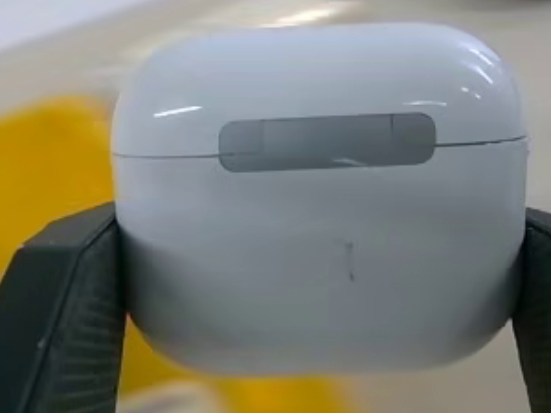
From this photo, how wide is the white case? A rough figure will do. 5 centimeters
